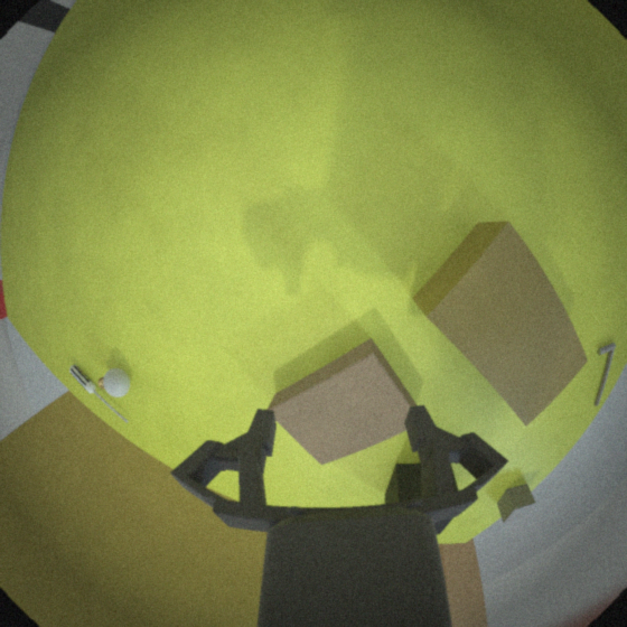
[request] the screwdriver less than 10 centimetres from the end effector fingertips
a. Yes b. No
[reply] b.
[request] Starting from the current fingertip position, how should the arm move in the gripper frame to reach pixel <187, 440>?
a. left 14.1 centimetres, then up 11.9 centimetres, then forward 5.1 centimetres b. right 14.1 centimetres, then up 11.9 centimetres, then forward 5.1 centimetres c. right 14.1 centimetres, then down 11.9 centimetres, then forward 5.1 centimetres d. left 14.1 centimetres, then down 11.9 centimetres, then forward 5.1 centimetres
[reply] d.
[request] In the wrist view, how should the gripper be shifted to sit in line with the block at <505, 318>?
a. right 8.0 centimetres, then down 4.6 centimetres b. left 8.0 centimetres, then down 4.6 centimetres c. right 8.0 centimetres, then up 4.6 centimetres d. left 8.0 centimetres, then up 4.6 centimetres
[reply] c.
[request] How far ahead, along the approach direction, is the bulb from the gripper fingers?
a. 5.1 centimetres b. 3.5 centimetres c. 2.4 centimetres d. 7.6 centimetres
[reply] a.
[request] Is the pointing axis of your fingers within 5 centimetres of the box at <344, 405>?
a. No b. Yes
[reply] b.
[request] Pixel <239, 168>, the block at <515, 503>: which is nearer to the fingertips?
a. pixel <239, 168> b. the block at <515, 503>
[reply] a.
